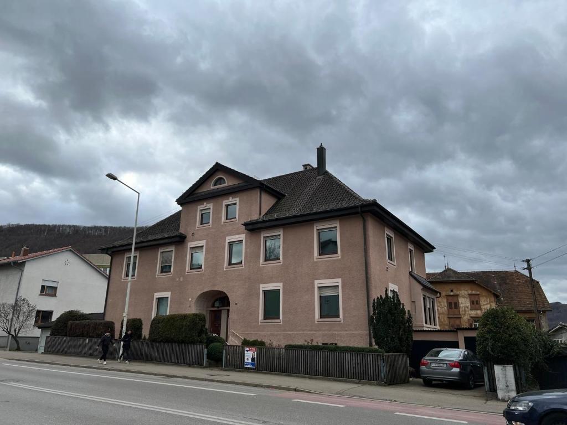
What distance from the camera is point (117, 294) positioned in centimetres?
2984

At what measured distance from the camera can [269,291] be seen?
2317 centimetres

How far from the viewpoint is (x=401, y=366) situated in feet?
53.9

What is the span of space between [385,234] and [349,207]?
3.41 meters

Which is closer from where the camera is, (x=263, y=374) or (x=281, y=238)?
(x=263, y=374)

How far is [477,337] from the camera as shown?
13797 mm

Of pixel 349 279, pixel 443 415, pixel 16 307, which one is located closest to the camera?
pixel 443 415

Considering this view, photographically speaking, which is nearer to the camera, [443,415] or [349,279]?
[443,415]

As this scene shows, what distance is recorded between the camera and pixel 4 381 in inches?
494

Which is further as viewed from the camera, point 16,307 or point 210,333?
point 16,307

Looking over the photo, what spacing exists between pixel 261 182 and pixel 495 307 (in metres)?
14.9

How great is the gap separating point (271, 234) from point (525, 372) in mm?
14286

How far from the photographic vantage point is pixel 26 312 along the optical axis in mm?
34938

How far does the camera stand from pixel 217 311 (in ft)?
85.3

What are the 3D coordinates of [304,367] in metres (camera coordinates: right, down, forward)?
(0.85, 6.21, 16.84)

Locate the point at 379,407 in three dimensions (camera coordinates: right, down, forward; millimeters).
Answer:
(2400, 4891, 10586)

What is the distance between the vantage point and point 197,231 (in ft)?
89.1

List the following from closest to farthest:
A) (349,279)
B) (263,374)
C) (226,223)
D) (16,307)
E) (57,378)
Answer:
(57,378)
(263,374)
(349,279)
(226,223)
(16,307)

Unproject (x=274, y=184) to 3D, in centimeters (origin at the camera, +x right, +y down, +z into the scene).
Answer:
(-64, -196, 2947)

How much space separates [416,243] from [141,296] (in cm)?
1878

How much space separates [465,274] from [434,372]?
39.5 meters

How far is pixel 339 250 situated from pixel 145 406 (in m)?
14.1

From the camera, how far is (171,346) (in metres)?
20.8
